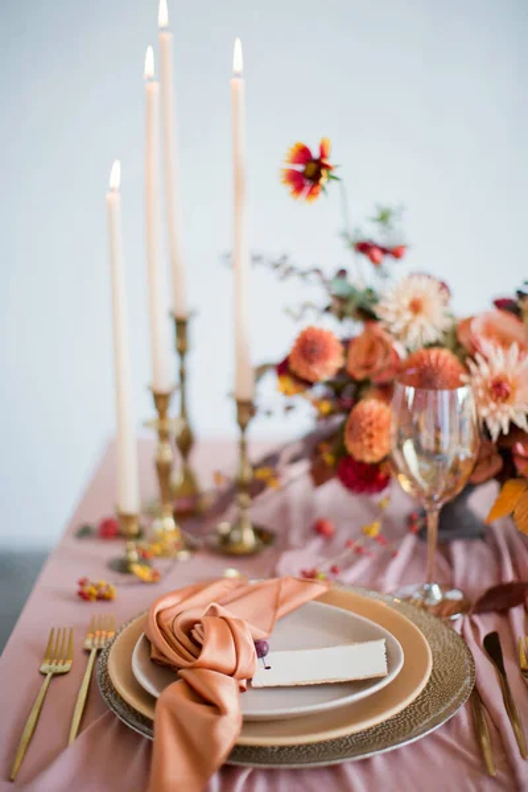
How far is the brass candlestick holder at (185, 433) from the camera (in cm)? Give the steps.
Edge pixels: (187, 316), (189, 514)
Real size ≈ 30.0 cm
Size in the image = √((189 - 187)² + (514 - 316)²) = 198 px
Focal length ≈ 800 px
Depth = focal length × real size / size in the image = 800 × 30.0 / 198 = 121.2 cm
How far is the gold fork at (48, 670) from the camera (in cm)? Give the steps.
Edge pixels: (61, 628), (14, 781)
Real size ≈ 14.9 cm
Size in the image = √((61 - 14)² + (781 - 628)²) = 160 px
Depth = focal length × real size / size in the image = 800 × 14.9 / 160 = 74.5 cm
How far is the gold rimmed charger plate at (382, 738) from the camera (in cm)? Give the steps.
Edge pixels: (113, 712), (473, 658)
Real size ≈ 28.5 cm
Size in the image = √((473 - 113)² + (712 - 658)²) = 364 px
Depth = focal length × real size / size in the image = 800 × 28.5 / 364 = 62.6 cm
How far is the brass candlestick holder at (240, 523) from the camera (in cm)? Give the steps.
Edge pixels: (253, 402), (227, 555)
Real size ≈ 20.7 cm
Size in the image = √((253 - 227)² + (555 - 402)²) = 155 px
Depth = focal length × real size / size in the image = 800 × 20.7 / 155 = 106.8 cm
